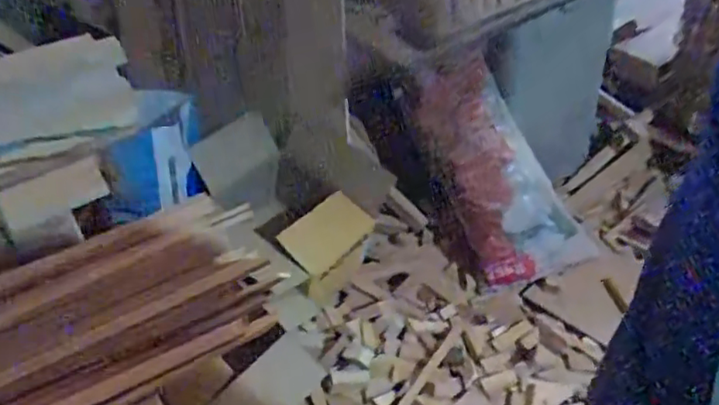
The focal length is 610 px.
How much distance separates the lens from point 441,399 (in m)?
1.555

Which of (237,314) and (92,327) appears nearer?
(92,327)

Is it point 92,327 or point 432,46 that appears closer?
point 92,327

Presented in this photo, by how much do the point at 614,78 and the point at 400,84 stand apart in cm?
132.9

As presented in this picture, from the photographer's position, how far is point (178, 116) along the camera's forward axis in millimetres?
1242

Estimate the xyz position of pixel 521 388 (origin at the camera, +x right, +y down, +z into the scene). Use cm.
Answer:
(42.0, 48.4, 158.8)

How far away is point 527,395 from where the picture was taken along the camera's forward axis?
157.5cm

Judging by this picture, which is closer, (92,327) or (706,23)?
(92,327)

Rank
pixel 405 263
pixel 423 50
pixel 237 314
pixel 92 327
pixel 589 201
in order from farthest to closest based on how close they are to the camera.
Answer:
1. pixel 589 201
2. pixel 405 263
3. pixel 423 50
4. pixel 237 314
5. pixel 92 327

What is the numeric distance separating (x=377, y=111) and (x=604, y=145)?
4.000ft

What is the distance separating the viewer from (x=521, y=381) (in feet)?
5.258

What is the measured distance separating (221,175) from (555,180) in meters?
1.423

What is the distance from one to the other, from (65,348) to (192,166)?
71.7cm

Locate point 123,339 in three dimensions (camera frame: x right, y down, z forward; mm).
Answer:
(-298, 173, 770)

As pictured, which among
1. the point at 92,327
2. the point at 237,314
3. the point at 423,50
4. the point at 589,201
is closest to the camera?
the point at 92,327

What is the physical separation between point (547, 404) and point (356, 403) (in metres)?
0.489

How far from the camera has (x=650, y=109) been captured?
259.5cm

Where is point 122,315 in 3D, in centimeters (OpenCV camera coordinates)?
(-29.8, 14.2, 76.5)

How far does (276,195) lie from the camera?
5.426 ft

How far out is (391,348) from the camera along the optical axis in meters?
1.664

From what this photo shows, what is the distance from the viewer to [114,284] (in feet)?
2.505

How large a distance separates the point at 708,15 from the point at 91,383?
2196mm

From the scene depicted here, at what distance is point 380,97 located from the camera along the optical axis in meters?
1.655
